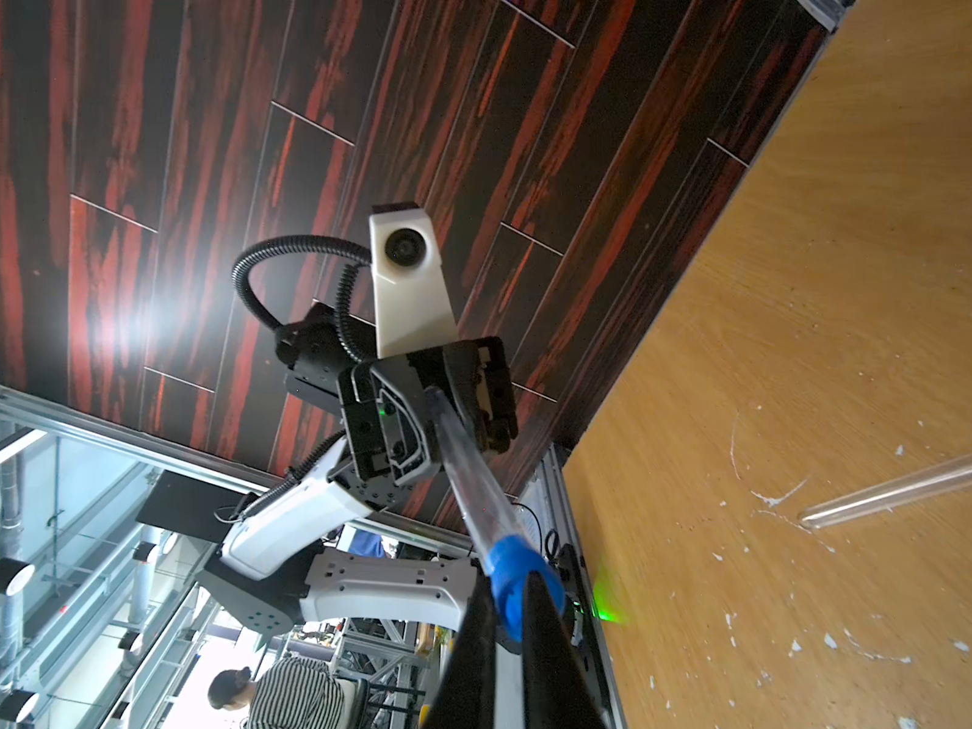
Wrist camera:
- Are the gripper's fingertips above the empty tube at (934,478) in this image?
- no
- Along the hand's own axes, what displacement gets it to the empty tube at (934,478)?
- 0.273 m to the right, 0.089 m down and 0.141 m forward
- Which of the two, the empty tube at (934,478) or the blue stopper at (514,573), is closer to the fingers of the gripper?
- the blue stopper
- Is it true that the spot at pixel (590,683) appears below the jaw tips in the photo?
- yes
